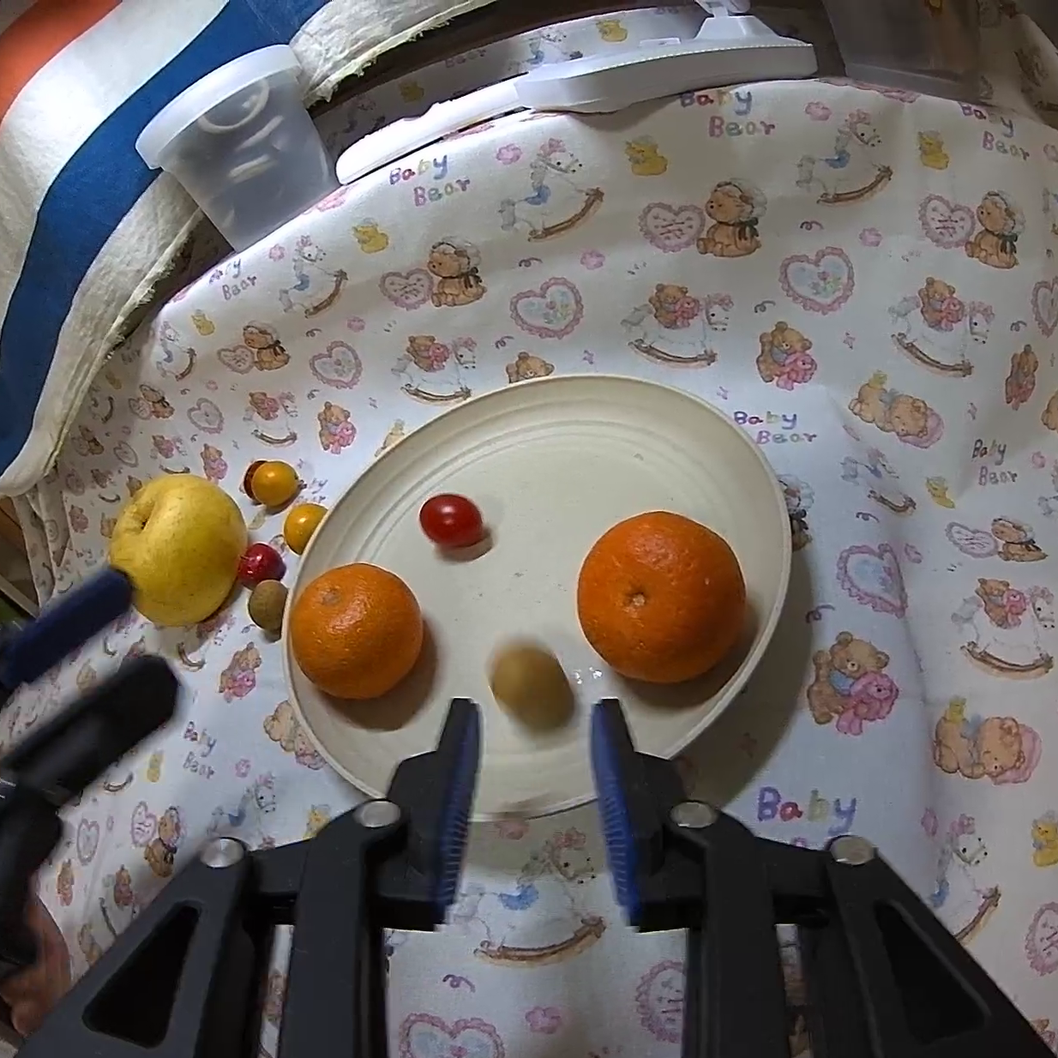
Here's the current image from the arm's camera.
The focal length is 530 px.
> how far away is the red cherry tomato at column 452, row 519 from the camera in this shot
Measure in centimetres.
Approx. 21.4 centimetres
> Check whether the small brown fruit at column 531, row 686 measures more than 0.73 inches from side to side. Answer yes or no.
Yes
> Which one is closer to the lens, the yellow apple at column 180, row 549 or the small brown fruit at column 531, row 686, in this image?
The small brown fruit
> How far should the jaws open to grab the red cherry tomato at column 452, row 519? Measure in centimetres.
Approx. 2.6 centimetres
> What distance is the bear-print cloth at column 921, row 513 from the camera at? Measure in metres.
Approx. 0.189 metres
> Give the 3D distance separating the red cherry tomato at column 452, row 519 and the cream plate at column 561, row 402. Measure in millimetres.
Approx. 78 millimetres
